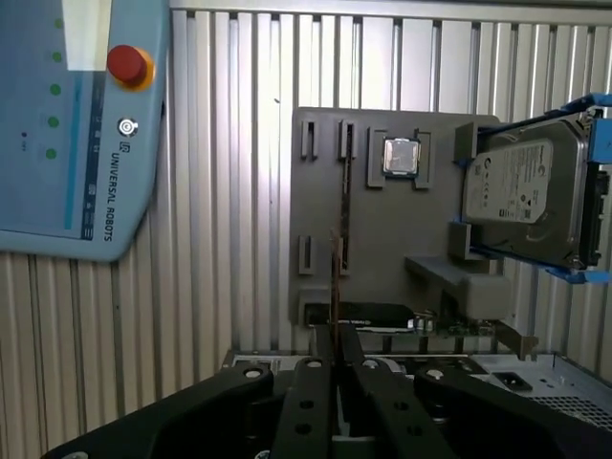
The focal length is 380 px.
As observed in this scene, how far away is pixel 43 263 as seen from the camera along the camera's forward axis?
14.58 inches

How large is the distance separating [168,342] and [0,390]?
0.583 feet

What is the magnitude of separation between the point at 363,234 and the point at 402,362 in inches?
5.25

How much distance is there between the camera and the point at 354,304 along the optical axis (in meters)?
0.356

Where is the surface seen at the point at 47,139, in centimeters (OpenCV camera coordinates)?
(-23.0, -8.4, 33.2)

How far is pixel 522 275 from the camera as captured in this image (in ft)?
1.312

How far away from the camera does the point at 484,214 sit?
336 mm

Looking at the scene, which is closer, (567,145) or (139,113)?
(567,145)

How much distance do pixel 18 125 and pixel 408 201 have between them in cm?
36.4

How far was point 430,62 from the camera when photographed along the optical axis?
0.371 metres

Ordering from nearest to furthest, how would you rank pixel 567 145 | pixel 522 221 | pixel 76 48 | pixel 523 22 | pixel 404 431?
1. pixel 404 431
2. pixel 567 145
3. pixel 522 221
4. pixel 76 48
5. pixel 523 22

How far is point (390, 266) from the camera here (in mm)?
383

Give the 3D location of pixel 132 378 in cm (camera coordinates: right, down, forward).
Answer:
(-18.0, 14.9, 38.8)

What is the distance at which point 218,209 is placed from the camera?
37.5cm

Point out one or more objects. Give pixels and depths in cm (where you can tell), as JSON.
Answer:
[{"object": "small square chip", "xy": [400, 157], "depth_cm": 36.0}, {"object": "fixture tray", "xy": [382, 240], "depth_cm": 37.9}, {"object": "blue teach pendant", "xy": [76, 124], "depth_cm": 33.1}, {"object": "ram", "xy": [333, 278]}, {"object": "black card", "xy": [373, 313], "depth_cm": 33.1}, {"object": "blue bracket", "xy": [564, 274], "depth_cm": 24.7}]

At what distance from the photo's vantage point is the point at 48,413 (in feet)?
1.270

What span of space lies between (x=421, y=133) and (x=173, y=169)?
0.796ft

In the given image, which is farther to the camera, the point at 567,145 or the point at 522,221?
the point at 522,221
